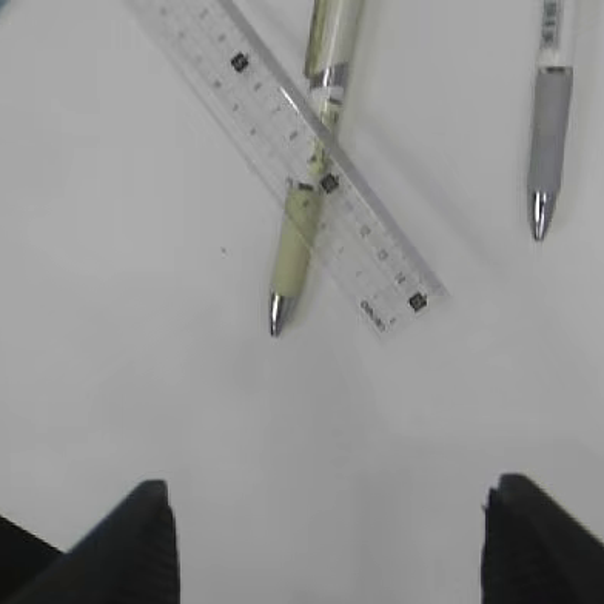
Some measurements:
What's the distance between the gripper's fingertips and the ruler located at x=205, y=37?
(A) 197 millimeters (B) 322 millimeters
=> (A)
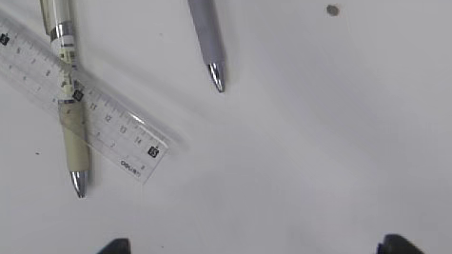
What's the distance between the gripper's fingertips and the ruler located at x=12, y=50?
(A) 201 millimeters (B) 376 millimeters
=> (A)
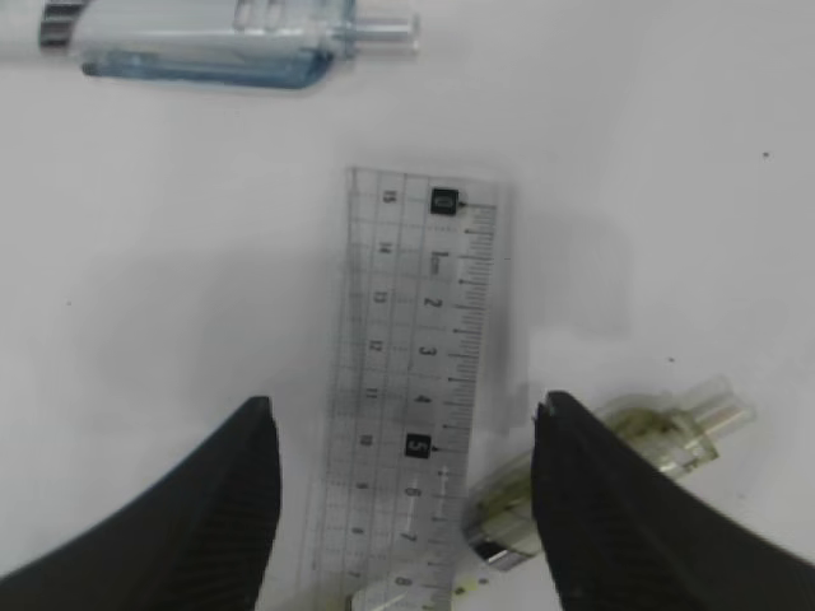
What's the distance between the gripper's fingertips and the ruler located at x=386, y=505?
(A) 50 millimeters (B) 7 millimeters (C) 26 millimeters (D) 13 millimeters
=> (C)
